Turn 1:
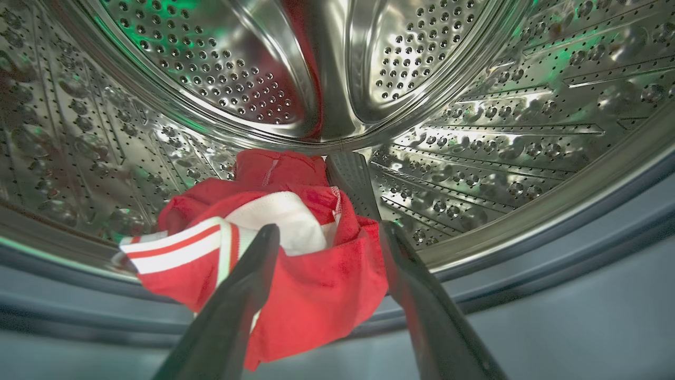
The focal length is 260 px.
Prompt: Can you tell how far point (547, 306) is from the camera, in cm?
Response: Looks like 12.4 centimetres.

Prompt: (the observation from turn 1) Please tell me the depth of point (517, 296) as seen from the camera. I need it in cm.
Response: Looks like 13.5 centimetres.

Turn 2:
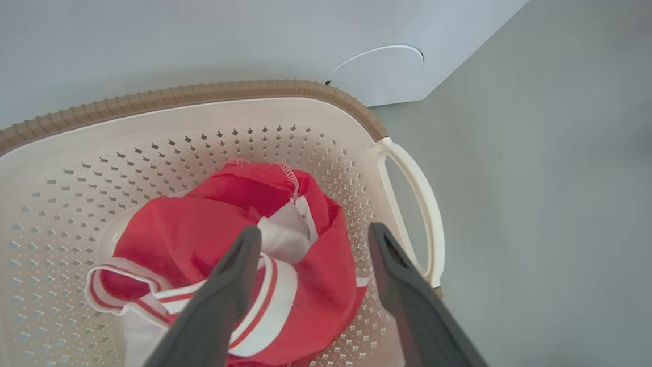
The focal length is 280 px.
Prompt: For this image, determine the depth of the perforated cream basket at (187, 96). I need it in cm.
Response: Somewhere near 17.5 centimetres.

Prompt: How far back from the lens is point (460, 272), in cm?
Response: About 32.8 centimetres from the camera.

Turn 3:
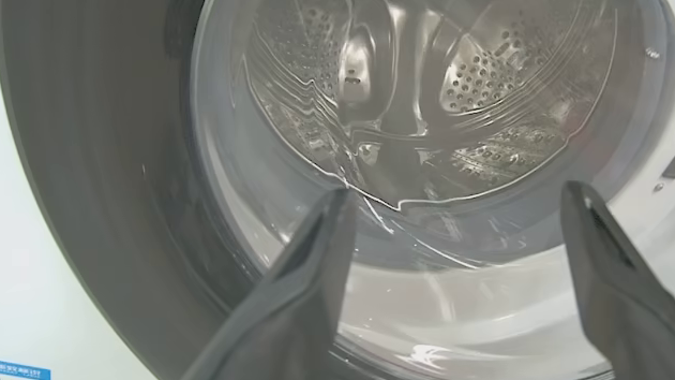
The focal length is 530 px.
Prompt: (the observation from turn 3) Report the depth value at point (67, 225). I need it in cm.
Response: 34.1 centimetres or so.

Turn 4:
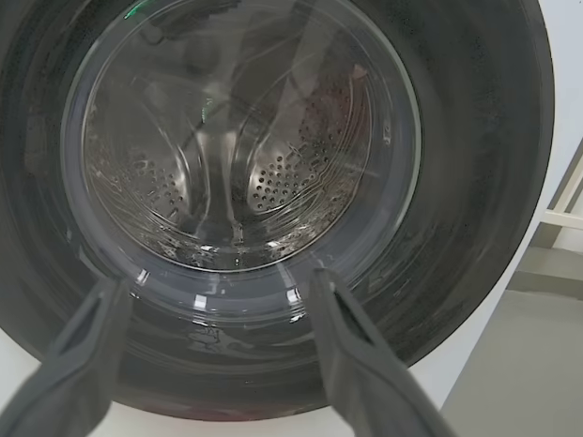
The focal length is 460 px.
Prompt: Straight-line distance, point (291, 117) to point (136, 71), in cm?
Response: 12.7 centimetres

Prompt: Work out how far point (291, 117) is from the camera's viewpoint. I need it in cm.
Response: About 37.7 centimetres.

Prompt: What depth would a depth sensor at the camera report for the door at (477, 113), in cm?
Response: The door at (477, 113) sits about 35.3 centimetres away.

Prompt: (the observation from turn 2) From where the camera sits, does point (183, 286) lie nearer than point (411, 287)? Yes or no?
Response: No

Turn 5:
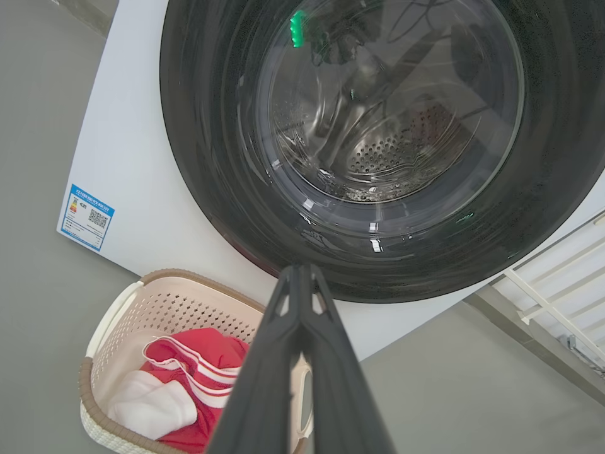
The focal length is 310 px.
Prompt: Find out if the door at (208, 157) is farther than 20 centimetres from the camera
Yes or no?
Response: Yes

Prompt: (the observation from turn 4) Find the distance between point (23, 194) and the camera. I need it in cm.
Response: 32.2 centimetres, roughly.

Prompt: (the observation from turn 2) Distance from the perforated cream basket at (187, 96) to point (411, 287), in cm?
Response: Around 17.2 centimetres, point to point.

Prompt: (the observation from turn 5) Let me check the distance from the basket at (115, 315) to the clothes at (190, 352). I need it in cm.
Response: Best guess: 10.4 centimetres.

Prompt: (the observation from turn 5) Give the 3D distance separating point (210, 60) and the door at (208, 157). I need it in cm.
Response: ~10.0 centimetres

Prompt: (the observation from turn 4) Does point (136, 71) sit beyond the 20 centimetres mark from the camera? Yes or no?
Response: Yes

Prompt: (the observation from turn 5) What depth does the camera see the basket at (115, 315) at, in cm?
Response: It's about 34.6 centimetres away.

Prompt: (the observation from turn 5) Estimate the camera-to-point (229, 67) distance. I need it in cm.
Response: It's 30.7 centimetres away.

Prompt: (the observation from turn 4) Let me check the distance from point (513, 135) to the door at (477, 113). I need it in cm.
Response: Close to 3.2 centimetres.

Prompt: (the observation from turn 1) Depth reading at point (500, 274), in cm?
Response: Somewhere near 14.7 centimetres.

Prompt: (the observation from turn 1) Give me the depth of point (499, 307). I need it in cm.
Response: That's 13.7 centimetres.

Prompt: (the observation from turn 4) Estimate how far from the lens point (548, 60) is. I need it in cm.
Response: Close to 34.3 centimetres.

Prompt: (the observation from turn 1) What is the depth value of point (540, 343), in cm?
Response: The camera is 11.8 centimetres from point (540, 343).

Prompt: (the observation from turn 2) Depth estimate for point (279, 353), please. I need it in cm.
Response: Roughly 16.0 centimetres.

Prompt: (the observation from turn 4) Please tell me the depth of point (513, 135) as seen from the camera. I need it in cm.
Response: Estimated at 35.9 centimetres.

